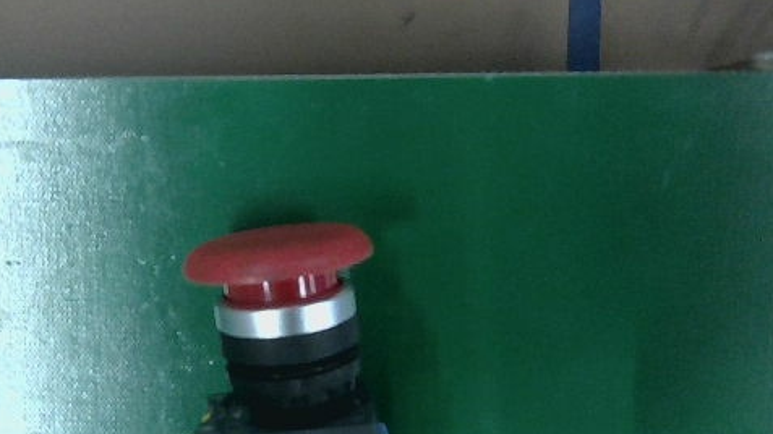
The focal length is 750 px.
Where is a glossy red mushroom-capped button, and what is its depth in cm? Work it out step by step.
Pixel: (269, 266)
Edge pixels: (187, 276), (372, 253)
Size in the image = sqrt((372 - 187)**2 + (276 - 253)**2) = 186 px
Physical size ~ 4.0 cm
Depth = focal length * physical size / size in the image = 750 * 4.0 / 186 = 16.1 cm
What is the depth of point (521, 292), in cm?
17.7
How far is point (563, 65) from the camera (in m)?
0.238
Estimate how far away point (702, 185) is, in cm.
17.4
